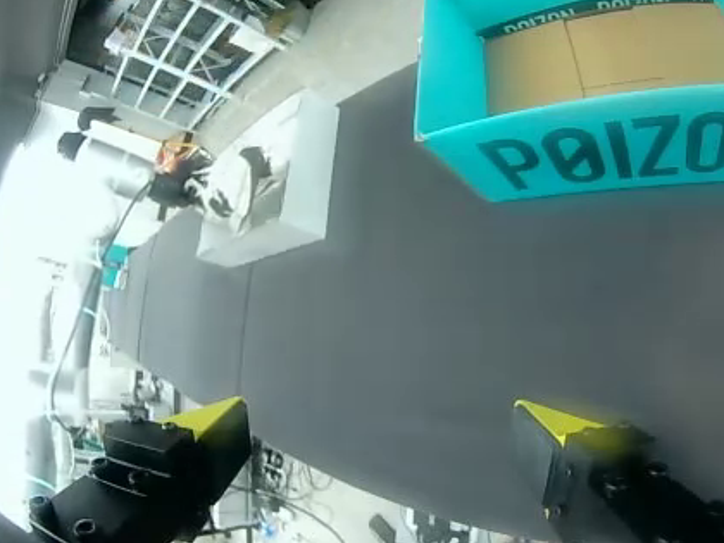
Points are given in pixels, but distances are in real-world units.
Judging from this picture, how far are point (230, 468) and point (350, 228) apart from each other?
51.9 cm

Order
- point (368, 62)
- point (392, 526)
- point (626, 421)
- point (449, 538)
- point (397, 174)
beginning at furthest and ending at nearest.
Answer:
point (368, 62) → point (392, 526) → point (449, 538) → point (397, 174) → point (626, 421)

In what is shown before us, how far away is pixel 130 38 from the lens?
108.05 inches

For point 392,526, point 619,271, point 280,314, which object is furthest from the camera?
point 392,526

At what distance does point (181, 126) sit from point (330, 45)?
296.1cm

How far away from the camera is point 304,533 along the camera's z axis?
62.13 inches

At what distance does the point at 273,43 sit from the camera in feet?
9.587

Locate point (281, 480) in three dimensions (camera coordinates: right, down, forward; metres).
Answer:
(-0.456, 1.140, 1.735)

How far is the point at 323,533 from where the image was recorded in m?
1.488

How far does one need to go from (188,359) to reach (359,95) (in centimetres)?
88.7

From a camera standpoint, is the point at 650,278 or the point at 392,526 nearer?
the point at 650,278

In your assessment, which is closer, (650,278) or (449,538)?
(650,278)

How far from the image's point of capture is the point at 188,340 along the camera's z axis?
1.039m

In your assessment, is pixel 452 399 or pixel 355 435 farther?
pixel 355 435

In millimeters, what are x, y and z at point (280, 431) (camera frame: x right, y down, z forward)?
(-158, 301, 629)

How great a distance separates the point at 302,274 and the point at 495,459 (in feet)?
1.488

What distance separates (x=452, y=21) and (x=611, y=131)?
293 mm

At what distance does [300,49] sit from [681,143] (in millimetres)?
3409

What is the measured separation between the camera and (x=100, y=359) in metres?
3.485

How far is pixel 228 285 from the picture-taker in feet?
2.911

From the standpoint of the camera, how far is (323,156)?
658mm

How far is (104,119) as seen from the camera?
358.4 cm

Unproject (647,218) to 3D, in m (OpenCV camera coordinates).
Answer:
(0.291, -0.056, 0.286)
